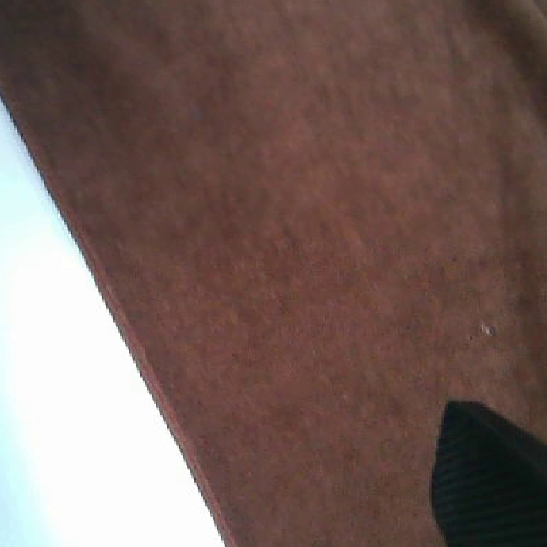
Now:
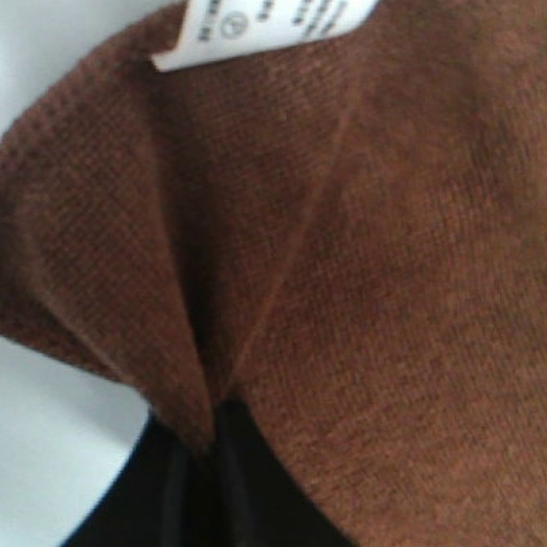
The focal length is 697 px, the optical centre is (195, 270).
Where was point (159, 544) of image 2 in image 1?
on the gripper
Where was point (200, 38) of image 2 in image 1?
out of view
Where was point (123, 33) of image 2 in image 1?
out of view
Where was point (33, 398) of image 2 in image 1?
out of view
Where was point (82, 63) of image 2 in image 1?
out of view
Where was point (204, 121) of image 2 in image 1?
out of view
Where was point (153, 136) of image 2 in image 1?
out of view
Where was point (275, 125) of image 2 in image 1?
out of view
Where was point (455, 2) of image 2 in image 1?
out of view
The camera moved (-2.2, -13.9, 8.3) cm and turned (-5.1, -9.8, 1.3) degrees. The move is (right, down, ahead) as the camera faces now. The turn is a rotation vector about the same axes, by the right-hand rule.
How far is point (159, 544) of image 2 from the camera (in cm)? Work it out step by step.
In image 1: it moves with the camera, so can't triangulate
Depth by eye ≈ 7.6 cm
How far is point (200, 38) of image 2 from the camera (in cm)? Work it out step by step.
In image 1: out of view, so can't triangulate
Depth by eye ≈ 10.4 cm
